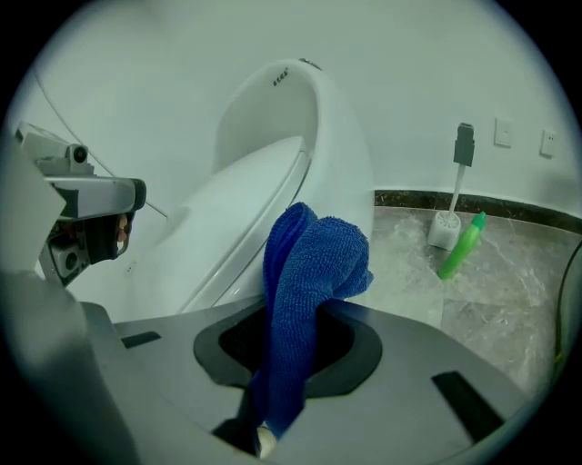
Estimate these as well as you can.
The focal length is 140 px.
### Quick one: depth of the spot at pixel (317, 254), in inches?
~3.3 inches

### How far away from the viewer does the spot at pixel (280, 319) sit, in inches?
~2.8 inches

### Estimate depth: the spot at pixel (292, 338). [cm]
~6.7 centimeters

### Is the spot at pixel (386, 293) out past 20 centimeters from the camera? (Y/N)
Y

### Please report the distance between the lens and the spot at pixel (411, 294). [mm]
~349 millimeters

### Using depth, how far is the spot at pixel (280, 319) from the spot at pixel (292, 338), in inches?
~0.5 inches

